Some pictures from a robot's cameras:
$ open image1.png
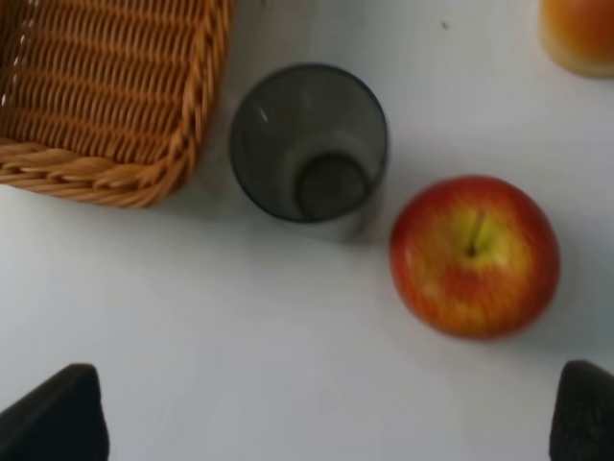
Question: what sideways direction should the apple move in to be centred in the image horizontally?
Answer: left

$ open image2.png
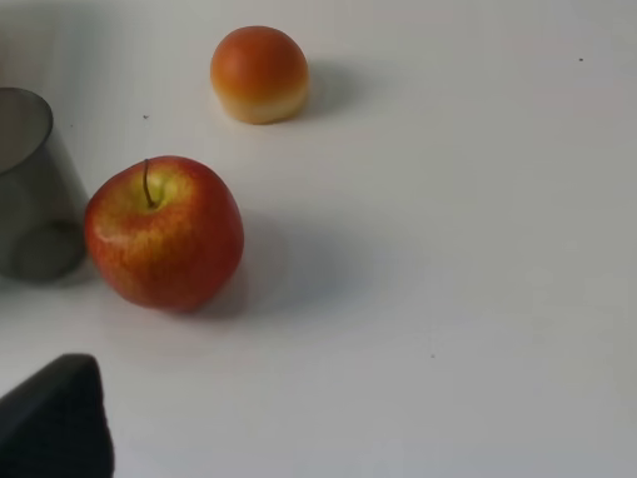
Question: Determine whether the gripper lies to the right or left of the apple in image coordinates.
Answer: right

